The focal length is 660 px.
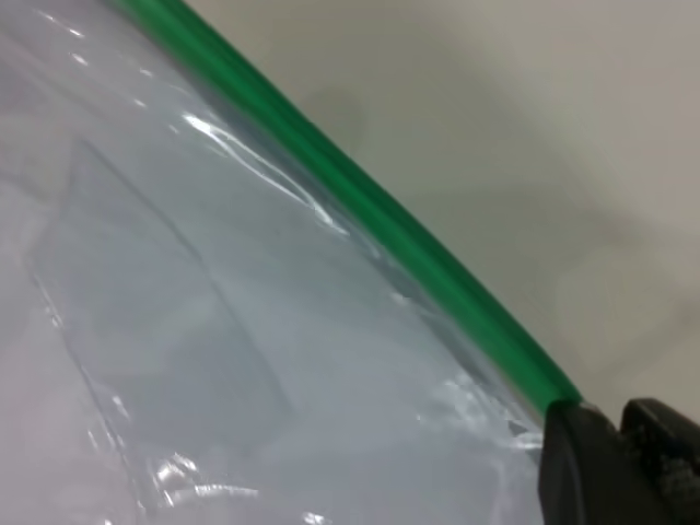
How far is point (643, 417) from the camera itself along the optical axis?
119 mm

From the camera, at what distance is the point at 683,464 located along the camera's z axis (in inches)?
4.19

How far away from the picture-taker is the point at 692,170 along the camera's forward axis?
18.9 centimetres

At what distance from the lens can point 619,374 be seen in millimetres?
174

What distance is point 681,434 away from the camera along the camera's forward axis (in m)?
0.11

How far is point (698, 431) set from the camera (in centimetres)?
11.0

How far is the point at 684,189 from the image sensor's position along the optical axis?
187 millimetres

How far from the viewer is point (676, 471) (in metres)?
0.11
